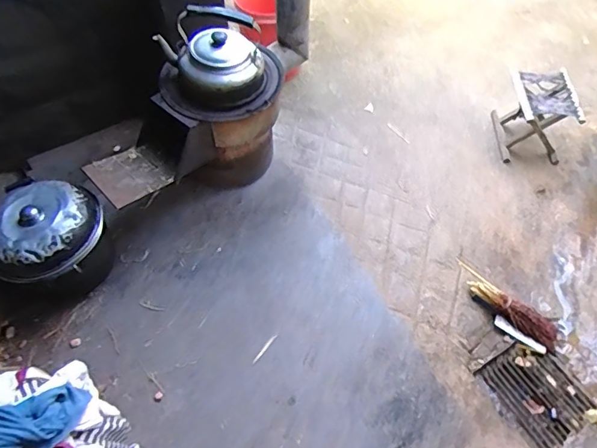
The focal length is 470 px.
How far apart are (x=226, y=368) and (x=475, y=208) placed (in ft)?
3.856

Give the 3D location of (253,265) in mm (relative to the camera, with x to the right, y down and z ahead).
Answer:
(-152, 141, 1585)

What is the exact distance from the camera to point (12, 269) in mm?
1339

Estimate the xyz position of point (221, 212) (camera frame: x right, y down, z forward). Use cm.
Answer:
(-28.1, -4.1, 172.4)

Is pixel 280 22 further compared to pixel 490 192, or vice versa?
pixel 490 192

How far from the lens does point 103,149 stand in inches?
77.04

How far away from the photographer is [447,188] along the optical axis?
1.947m

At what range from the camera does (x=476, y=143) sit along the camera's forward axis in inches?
82.71

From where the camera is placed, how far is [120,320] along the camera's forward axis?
149.9 cm

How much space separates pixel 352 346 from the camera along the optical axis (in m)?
1.433

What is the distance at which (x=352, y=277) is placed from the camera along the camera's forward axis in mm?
1553

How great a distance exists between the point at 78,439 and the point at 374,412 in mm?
754

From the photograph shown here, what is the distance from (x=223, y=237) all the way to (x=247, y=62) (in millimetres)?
593

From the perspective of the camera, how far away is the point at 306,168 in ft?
6.208

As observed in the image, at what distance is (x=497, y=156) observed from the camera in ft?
6.720

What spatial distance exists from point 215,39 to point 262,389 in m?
1.059

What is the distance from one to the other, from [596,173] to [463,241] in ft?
2.615

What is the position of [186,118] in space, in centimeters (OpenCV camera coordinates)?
(-35.0, -33.0, 147.9)

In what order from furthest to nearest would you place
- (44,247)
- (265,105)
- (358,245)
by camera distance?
(358,245), (265,105), (44,247)

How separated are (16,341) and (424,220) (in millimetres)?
1464

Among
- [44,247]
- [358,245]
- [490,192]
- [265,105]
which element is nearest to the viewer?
[44,247]

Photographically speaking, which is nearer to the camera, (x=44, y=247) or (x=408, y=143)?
(x=44, y=247)
